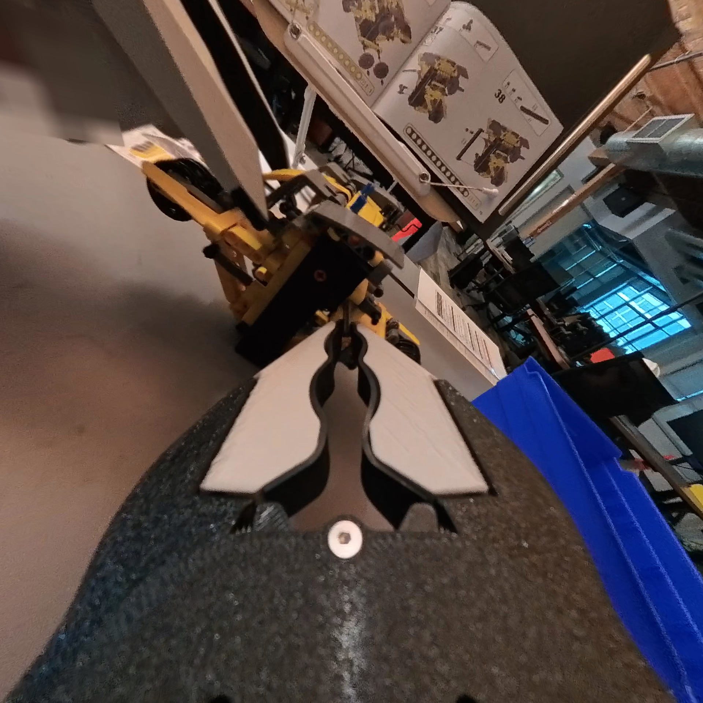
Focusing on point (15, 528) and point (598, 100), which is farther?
point (598, 100)

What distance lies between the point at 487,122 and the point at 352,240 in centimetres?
32.4

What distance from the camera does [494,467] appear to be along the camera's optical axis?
0.069 m

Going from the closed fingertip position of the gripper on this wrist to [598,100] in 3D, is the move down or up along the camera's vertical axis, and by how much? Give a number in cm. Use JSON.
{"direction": "up", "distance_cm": 26.9}

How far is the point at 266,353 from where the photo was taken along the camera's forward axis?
0.193 meters

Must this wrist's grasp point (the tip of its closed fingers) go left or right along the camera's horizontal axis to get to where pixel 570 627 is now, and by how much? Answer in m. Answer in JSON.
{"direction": "right", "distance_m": 0.031}

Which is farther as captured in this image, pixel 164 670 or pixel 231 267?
pixel 231 267

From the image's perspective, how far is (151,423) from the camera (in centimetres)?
14.7

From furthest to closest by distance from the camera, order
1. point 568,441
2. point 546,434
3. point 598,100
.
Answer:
point 598,100
point 546,434
point 568,441

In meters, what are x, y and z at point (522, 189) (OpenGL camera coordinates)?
(0.210, 0.199, -0.363)

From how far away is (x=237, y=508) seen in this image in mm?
60

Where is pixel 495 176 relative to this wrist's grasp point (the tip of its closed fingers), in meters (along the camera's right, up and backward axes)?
(0.171, 0.194, -0.198)

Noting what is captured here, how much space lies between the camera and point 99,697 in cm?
3.7

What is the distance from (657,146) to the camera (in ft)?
11.241

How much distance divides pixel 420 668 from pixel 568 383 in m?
2.154

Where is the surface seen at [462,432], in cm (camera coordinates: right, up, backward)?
(2.9, -2.1, -7.7)

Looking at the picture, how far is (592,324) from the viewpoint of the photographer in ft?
6.971

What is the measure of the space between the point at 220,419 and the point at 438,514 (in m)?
0.060

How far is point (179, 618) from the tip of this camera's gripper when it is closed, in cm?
12.5

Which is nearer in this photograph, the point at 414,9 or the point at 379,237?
the point at 379,237

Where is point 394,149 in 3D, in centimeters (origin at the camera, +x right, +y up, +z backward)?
(4.7, 22.4, -32.8)

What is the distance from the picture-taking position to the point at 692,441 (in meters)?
4.508

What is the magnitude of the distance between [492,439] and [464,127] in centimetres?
38.3

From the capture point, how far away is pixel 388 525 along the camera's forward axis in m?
0.207

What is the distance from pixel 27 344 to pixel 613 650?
20.9cm

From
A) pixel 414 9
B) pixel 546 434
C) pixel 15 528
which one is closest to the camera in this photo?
pixel 15 528

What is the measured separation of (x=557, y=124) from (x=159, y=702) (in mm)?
495
